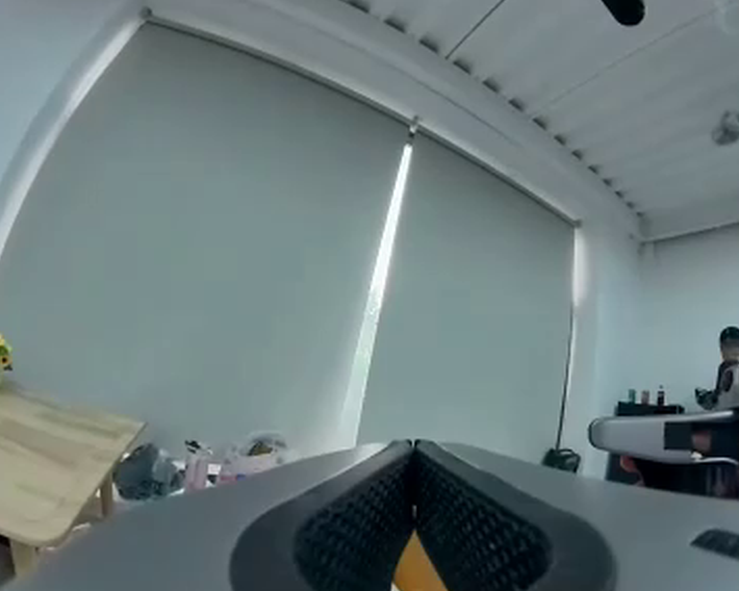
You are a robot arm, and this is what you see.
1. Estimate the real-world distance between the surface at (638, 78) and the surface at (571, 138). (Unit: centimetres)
Roughly 70.8 centimetres
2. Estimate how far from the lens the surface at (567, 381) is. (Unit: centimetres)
Roughly 214.7 centimetres
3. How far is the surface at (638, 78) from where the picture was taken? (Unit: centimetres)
Roughly 122.2 centimetres
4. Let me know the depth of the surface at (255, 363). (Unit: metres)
Roughly 1.384 metres
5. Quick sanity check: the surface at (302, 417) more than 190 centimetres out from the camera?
No
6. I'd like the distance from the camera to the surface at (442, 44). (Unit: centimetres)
Roughly 155.2 centimetres
